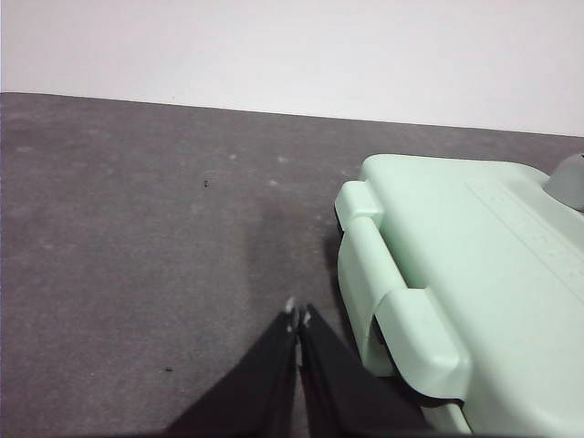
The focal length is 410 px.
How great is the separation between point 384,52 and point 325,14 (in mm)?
115

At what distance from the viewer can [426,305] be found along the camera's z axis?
0.667ft

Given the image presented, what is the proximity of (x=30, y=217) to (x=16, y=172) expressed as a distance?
9.6 cm

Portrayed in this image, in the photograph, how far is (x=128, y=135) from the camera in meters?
0.535

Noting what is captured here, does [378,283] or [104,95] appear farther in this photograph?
[104,95]

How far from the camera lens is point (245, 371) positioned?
83mm

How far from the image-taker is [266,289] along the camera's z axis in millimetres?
316

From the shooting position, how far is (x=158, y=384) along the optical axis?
237mm

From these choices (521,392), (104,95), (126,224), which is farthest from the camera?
(104,95)

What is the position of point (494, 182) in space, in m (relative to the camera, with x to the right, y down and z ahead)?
(0.152, -0.029, 0.325)

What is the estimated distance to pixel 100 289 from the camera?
29.4cm

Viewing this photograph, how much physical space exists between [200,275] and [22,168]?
0.824 ft

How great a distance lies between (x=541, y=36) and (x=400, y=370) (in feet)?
2.366

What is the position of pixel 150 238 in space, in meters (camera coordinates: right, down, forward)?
(-0.126, 0.016, 0.352)

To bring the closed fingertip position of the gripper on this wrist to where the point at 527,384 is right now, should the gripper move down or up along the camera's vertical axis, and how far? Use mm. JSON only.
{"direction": "down", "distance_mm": 33}

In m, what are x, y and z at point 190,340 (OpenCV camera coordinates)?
(-0.069, 0.078, 0.266)

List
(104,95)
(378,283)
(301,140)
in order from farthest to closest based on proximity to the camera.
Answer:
1. (104,95)
2. (301,140)
3. (378,283)

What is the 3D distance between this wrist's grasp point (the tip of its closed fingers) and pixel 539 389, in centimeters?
10.2

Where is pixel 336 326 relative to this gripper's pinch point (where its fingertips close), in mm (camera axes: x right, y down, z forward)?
(25, 46, 169)

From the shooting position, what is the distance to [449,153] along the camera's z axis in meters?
0.624

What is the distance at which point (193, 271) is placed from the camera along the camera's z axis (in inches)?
12.71

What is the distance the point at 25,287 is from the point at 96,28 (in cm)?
46.3

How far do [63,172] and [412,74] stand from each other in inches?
21.52

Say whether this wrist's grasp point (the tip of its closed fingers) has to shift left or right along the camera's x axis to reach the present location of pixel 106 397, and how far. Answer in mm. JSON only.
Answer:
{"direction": "left", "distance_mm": 106}

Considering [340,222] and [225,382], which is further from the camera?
[340,222]

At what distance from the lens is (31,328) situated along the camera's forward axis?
258 millimetres

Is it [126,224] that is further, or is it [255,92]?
[255,92]
